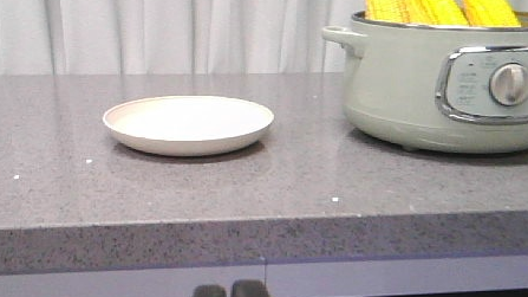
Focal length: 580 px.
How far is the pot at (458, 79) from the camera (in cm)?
57.1
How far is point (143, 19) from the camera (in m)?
1.047
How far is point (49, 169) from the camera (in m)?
0.587
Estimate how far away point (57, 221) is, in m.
0.470
